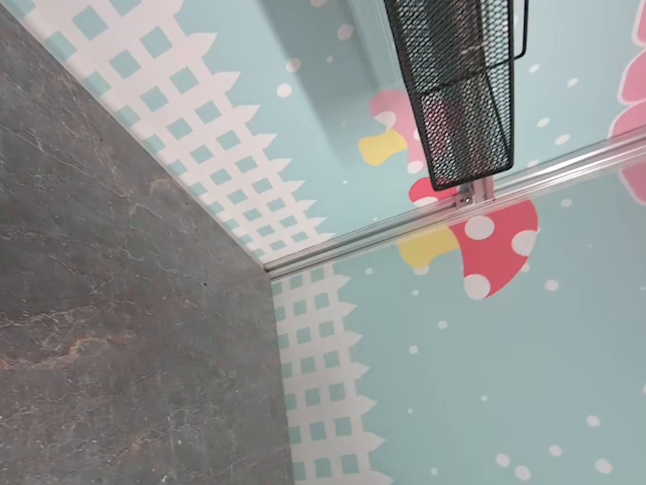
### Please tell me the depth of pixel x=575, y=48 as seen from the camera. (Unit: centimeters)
70 centimeters

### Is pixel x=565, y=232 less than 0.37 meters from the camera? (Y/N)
N

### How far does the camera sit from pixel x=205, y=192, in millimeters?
750 millimeters

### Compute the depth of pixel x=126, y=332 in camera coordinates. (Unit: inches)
17 inches

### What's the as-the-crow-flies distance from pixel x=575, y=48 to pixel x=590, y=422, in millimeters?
489 millimeters

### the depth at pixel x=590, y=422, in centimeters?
71 centimeters

